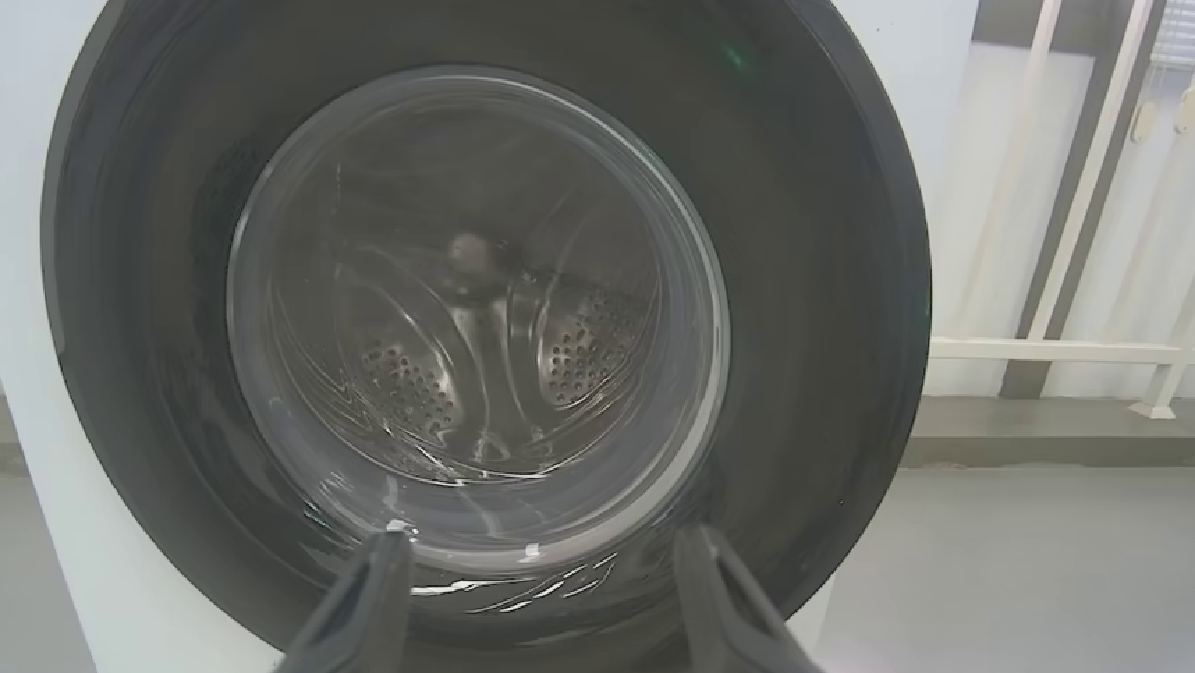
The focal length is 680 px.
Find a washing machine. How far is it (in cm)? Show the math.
Location: (440, 226)
Edge pixels: (4, 383), (918, 383)
Apparent span = 918 - 4 = 914 px
Real span ≈ 51.8 cm
Depth = focal length · real span / apparent span = 680 · 51.8 / 914 = 38.5 cm
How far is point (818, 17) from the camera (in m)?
0.281
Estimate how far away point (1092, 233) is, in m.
1.369
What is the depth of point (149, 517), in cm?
41.9
